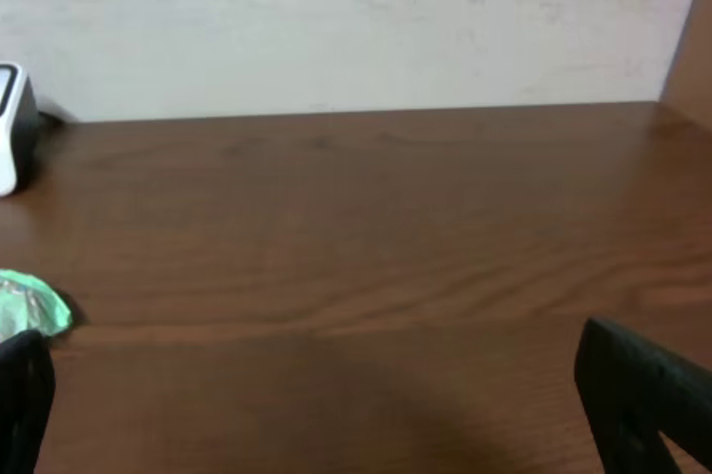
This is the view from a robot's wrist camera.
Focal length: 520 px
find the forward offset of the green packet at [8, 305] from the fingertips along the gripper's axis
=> 0.166 meters
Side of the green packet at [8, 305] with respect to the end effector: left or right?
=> left
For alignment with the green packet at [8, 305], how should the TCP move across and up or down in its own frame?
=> 0.170 meters to the left, then 0.115 meters down
